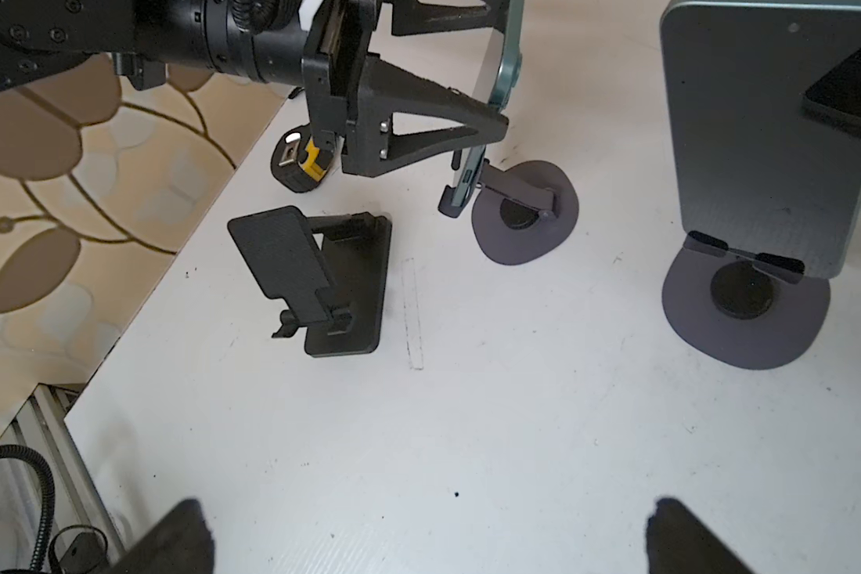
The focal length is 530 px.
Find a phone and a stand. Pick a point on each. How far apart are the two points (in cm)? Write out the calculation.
Phone: pixel (783, 63), depth ~ 17.7 cm
Stand: pixel (329, 282), depth ~ 38.5 cm
Gap across the image ~ 21.1 cm
Depth gap = 38.5 - 17.7 = 20.8 cm
Total distance = sqrt(gap across the image**2 + depth gap**2) = sqrt(21.1**2 + 20.8**2) = 29.6 cm
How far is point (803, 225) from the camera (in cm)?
23.1
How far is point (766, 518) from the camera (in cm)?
26.7
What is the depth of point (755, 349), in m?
0.299
